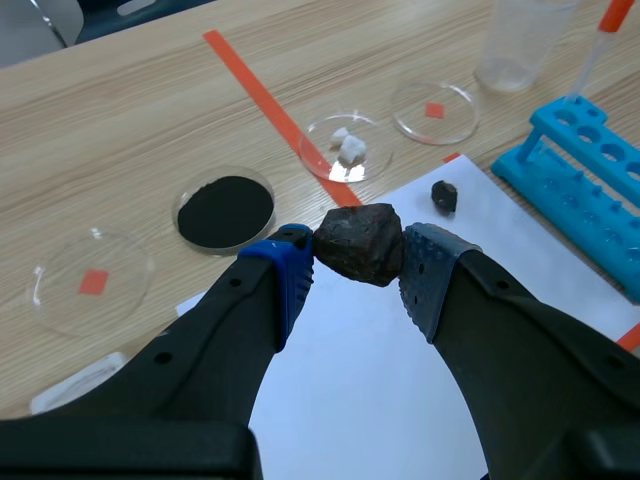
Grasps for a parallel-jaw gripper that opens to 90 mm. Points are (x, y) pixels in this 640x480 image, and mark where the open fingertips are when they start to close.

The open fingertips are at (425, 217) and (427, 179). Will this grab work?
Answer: No

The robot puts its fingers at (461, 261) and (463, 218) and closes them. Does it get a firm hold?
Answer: No

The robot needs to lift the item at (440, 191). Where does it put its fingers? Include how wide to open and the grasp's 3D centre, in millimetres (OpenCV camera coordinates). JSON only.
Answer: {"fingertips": [[414, 197], [470, 205]], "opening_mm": 49, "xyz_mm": [104, -40, 345]}

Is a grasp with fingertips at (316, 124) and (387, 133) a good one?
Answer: No

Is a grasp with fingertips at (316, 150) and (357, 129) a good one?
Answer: Yes

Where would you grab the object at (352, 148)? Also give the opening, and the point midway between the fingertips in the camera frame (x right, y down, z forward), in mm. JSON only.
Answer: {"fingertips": [[322, 164], [370, 134]], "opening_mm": 63, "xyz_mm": [23, -95, 379]}

